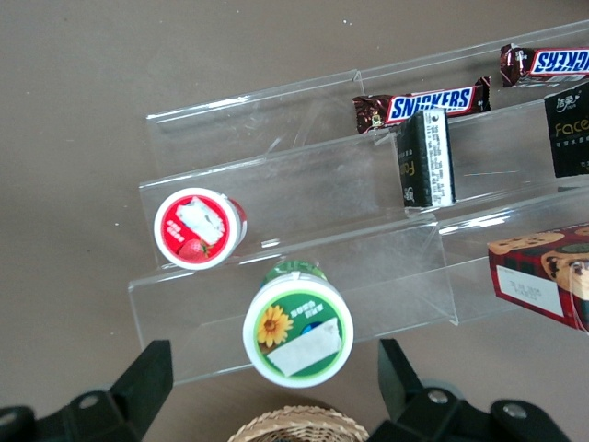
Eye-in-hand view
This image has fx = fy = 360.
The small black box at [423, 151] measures 4 centimeters across.
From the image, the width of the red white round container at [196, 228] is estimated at 6 centimeters.
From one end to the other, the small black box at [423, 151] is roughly 7 centimeters.
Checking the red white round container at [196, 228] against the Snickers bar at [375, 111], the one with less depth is the red white round container.
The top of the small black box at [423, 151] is 15 centimeters above the table.
